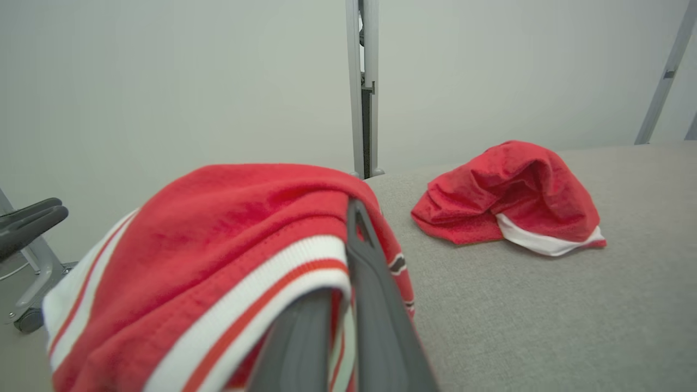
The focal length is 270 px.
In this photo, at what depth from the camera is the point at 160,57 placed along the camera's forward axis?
0.58 m

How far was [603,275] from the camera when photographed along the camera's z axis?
254 mm

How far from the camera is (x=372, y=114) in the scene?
2.408 ft

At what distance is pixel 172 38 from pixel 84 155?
375 mm

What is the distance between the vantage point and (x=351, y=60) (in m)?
0.66

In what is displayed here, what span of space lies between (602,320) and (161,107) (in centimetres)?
84.4

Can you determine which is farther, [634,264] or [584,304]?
[634,264]

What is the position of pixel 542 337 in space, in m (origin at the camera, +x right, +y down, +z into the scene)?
(0.163, 0.120, 0.213)

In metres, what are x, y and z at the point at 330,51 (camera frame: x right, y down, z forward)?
(-0.039, -0.346, 0.644)

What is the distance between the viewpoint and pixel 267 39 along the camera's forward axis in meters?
0.60

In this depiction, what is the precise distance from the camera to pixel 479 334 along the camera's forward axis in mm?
225

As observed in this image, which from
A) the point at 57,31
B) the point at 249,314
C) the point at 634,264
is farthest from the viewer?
the point at 57,31

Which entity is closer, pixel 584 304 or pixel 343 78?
pixel 584 304

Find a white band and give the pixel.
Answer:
(539,242)

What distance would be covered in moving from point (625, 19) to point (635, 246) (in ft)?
2.81

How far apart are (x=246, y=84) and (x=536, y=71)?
2.636 ft

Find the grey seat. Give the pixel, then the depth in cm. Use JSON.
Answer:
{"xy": [544, 310], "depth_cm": 23.2}

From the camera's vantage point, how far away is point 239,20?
57.7cm

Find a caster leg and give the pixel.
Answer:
(45, 269)

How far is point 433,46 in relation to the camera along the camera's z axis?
0.67 m
